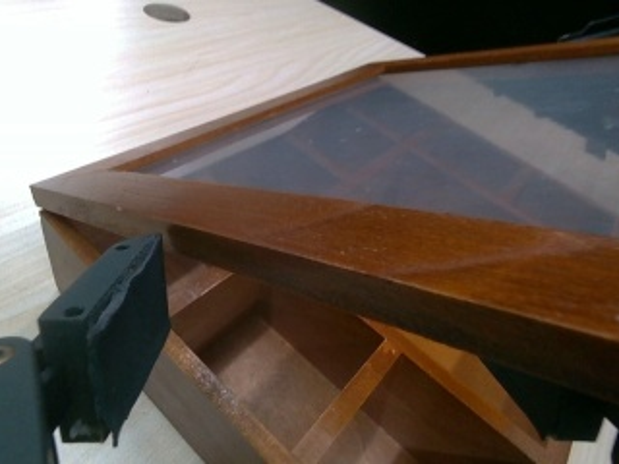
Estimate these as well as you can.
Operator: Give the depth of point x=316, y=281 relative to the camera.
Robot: Measured from the camera, point x=316, y=281 is 76 mm away.
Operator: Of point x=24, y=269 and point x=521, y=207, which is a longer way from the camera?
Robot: Given point x=24, y=269 and point x=521, y=207, the farther one from the lens is point x=24, y=269.
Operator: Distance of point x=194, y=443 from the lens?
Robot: Seen from the camera, point x=194, y=443 lies at a depth of 152 mm.
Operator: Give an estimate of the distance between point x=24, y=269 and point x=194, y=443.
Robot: Going straight from point x=24, y=269 to point x=194, y=443 covers 118 mm.
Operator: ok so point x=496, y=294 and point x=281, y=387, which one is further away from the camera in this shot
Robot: Checking point x=496, y=294 against point x=281, y=387, the farther from the camera turns out to be point x=281, y=387.
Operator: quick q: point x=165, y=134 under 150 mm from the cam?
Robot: nope
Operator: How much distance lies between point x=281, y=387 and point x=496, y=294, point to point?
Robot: Taking depth into account, point x=281, y=387 and point x=496, y=294 are 145 mm apart.
